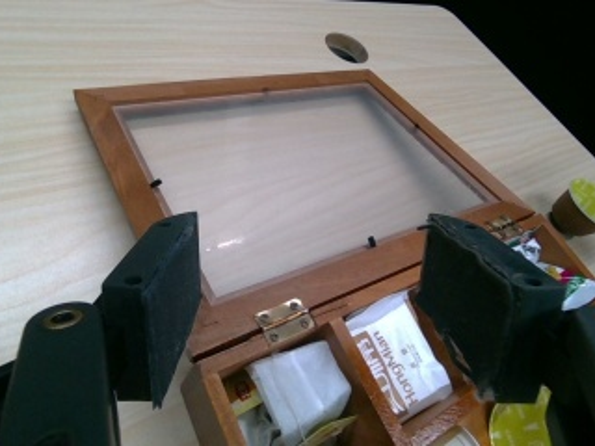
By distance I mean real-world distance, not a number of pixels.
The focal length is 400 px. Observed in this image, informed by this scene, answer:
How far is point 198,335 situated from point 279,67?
275 millimetres

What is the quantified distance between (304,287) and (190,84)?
0.180 metres

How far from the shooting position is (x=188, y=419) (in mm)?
187

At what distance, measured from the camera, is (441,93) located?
1.454ft

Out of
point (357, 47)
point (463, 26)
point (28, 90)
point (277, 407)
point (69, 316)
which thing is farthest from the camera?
point (463, 26)

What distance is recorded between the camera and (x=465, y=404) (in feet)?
0.614

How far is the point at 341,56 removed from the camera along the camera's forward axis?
411mm

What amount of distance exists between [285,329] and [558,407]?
11.9 cm

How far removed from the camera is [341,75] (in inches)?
14.13

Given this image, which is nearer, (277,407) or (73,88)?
(277,407)

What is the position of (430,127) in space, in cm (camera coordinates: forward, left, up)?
(33.6, -10.9, 7.9)

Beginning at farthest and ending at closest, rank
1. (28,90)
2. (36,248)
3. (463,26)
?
(463,26), (28,90), (36,248)

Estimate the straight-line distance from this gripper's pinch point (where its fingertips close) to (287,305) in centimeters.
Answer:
7.8

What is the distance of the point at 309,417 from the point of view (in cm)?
16.1

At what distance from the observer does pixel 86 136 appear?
0.249 metres

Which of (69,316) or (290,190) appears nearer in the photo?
(69,316)

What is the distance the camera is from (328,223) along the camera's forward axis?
28.2cm

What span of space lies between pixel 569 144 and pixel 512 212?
0.279 metres

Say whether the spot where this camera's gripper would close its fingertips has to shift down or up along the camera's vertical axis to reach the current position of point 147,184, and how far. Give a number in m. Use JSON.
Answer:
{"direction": "up", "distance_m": 0.027}

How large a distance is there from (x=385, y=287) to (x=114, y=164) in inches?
6.24

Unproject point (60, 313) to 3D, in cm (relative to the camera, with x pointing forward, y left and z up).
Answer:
(6.5, 4.0, -1.5)

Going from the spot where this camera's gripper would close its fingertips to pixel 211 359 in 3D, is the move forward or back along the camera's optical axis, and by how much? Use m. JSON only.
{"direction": "forward", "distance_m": 0.043}

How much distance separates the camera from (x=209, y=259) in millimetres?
234

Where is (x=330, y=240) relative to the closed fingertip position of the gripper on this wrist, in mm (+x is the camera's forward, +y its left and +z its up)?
(162, -17, -6)

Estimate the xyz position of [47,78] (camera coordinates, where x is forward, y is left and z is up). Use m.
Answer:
(0.261, 0.169, 0.097)

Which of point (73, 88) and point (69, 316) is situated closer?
point (69, 316)

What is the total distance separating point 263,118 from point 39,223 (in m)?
0.177
